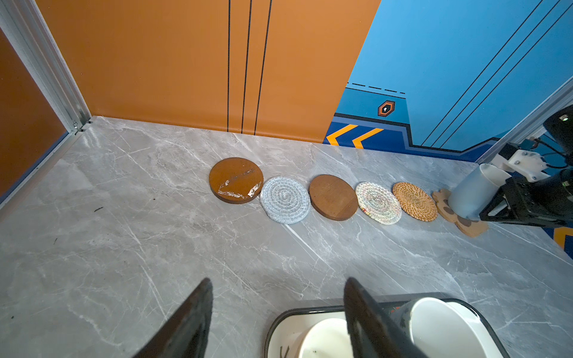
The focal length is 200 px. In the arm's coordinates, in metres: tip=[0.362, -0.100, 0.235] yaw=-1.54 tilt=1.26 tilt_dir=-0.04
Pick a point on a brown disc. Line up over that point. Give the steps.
Brown disc: pixel (235, 175)
Going straight down, the gripper lands at: (239, 353)
Offset right in the image ~ -0.043 m
Offset up in the image ~ 0.260 m
Image right, in the arm's axes = (cos(yaw), sin(yaw)) = (cos(-1.54), sin(-1.54)) = (0.031, -1.000)
Image up, in the arm's axes = (-sin(yaw), cos(yaw)) = (1.000, 0.031)
Move = offset right * image right + offset up * image up = -0.043 * (0.031, -1.000) + 0.260 * (1.000, 0.031) = (0.259, 0.051) m
Goal = tip + move = (0.362, -0.100) + (0.259, 0.051) = (0.621, -0.049) m
Length of the move = sqrt(0.259**2 + 0.051**2) = 0.264 m
Already lined up (within 0.02 m)? 0.264 >= 0.02, so no
